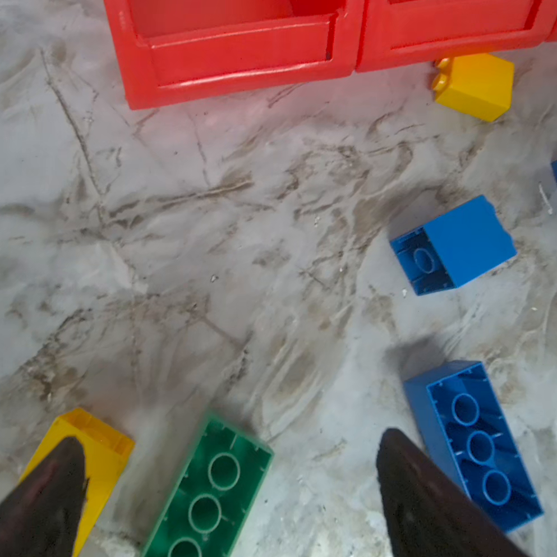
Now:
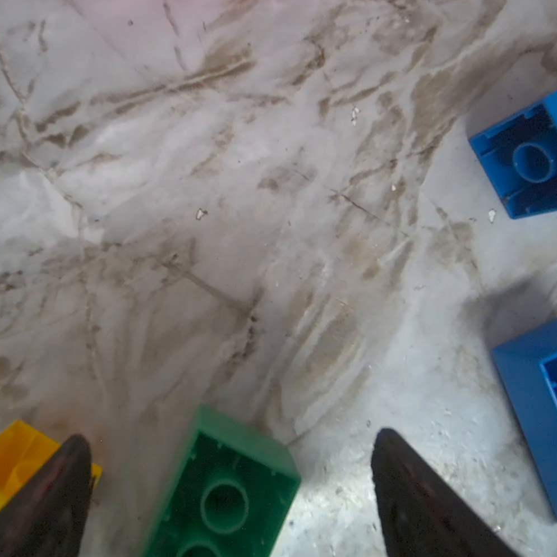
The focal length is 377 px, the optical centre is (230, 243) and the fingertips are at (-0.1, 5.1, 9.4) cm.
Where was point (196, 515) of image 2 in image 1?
[204, 477]
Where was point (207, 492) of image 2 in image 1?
[212, 460]
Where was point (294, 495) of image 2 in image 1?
[268, 467]
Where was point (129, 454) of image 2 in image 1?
[154, 442]
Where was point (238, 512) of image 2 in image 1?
[232, 476]
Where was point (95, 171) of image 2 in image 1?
[146, 245]
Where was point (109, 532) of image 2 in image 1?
[136, 502]
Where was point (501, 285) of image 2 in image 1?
[410, 339]
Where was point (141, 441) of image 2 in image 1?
[164, 434]
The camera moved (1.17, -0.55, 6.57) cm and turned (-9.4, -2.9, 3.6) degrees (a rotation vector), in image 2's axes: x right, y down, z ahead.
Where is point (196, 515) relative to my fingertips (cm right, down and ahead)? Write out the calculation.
In image 1: (204, 477)
Lens distortion: small
Corrected for the turn = (204, 477) rotated by (9.4, 2.9, -3.6) degrees = (236, 399)
Parallax in y = 399 - 515 = -116 px
Pixels from centre = 399 - 243 = 156 px
Depth = (focal length * move down - pixels from centre * move ahead) / parallax = (377 * (-0.55) - 156 * 6.57) / (-116) = (-207.35 - 1024.92) / (-116) = -1232.27 / (-116) = 10.6 cm
Right of the camera: about -0.9 cm
Down from the camera: about 7.1 cm
From the fingertips = (right, down, depth) - fingertips = (-0.9, 7.1, 10.6) - (-0.1, 5.1, 9.4) = (-0.8, 2.0, 1.2) cm
Between the fingers? no
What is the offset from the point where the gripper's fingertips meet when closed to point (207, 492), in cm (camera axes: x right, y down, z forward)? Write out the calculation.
In image 1: (212, 460)
Lens distortion: small
Corrected for the turn = (212, 460) rotated by (9.4, 2.9, -3.6) degrees = (243, 384)
Parallax in y = 384 - 492 = -108 px
Pixels from centre = 384 - 243 = 141 px
Depth = (focal length * move down - pixels from centre * move ahead) / parallax = (377 * (-0.55) - 141 * 6.57) / (-108) = (-207.35 - 926.37) / (-108) = -1133.72 / (-108) = 10.5 cm
Right of the camera: about -0.6 cm
Down from the camera: about 6.4 cm
From the fingertips = (right, down, depth) - fingertips = (-0.6, 6.4, 10.5) - (-0.1, 5.1, 9.4) = (-0.5, 1.3, 1.1) cm
Between the fingers? maybe
